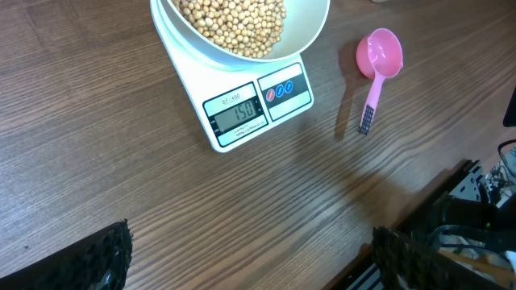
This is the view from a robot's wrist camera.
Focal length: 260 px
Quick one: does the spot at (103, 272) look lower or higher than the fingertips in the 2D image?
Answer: Lower.
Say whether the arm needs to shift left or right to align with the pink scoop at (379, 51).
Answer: Right.
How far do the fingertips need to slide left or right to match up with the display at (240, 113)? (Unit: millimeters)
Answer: 21 millimeters to the left.
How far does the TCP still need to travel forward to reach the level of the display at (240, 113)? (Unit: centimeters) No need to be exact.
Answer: 22 centimeters.
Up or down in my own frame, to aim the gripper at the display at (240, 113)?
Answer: Down.
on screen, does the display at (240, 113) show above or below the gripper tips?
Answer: Above.
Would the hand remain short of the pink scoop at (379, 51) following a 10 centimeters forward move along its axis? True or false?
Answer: True.
